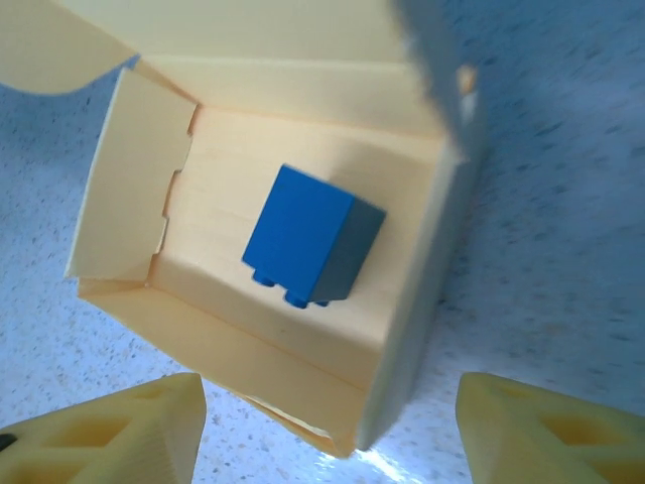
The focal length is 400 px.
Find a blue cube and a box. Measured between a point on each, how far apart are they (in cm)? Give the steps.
Blue cube: at (314, 234), depth ≈ 12.9 cm
Box: at (243, 88), depth ≈ 16.2 cm
Offset across the image ≈ 6.8 cm
Depth offset = 16.2 - 12.9 = 3.3 cm
Straight-line distance = √(offset across the image² + depth offset²) = √(6.8² + 3.3²) = 7.6 cm
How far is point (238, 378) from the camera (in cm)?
14.0
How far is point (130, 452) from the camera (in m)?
0.062
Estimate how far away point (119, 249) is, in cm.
19.1
